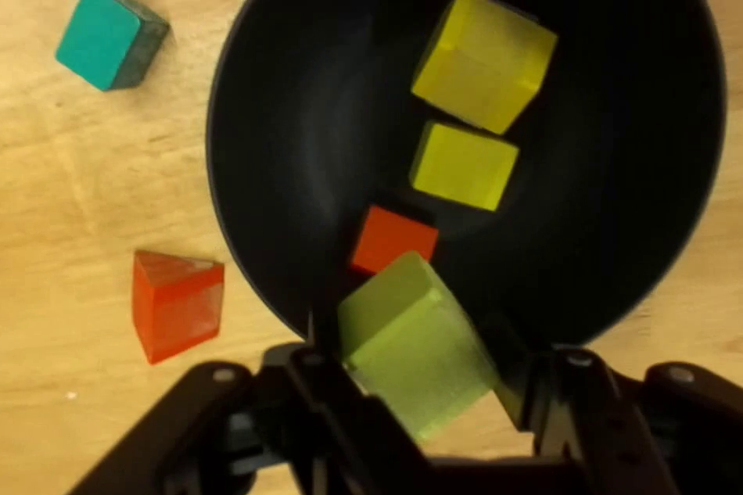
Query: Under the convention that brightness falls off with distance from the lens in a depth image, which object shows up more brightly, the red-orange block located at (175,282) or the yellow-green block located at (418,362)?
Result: the yellow-green block
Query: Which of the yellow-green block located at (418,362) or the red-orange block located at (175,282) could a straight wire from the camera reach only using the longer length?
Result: the red-orange block
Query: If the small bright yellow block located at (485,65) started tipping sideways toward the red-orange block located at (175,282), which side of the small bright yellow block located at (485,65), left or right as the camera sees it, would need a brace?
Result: left
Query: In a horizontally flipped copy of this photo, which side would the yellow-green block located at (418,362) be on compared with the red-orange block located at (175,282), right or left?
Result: left
